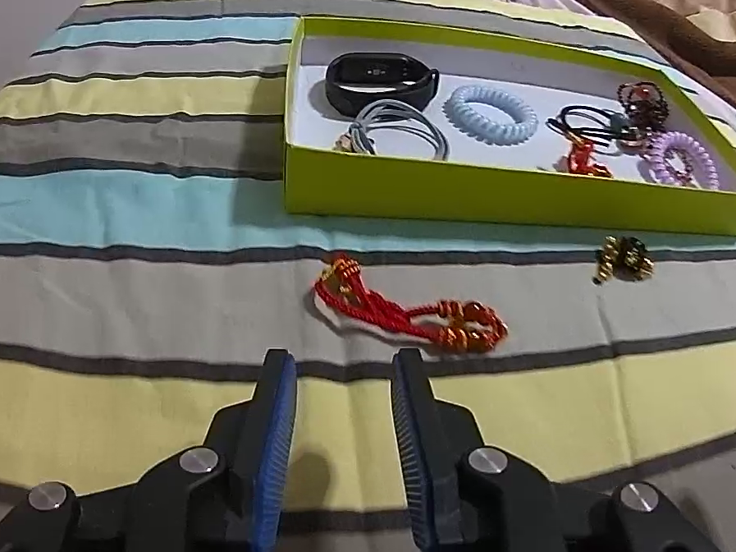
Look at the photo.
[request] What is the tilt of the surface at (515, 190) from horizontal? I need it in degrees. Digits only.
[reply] 87
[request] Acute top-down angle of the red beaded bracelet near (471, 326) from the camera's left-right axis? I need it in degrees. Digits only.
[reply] 20
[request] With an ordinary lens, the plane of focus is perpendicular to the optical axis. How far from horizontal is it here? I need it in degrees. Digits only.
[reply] 41
